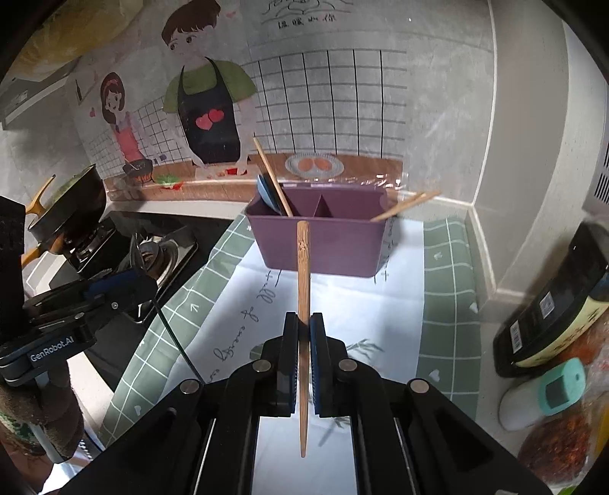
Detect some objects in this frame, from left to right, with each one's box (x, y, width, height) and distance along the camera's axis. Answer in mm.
1. black gas stove: [49, 211, 181, 179]; 439 mm
2. green checkered mat: [99, 215, 381, 230]; 235 mm
3. purple plastic utensil holder: [245, 184, 142, 94]; 294 mm
4. blue spoon: [257, 175, 25, 40]; 326 mm

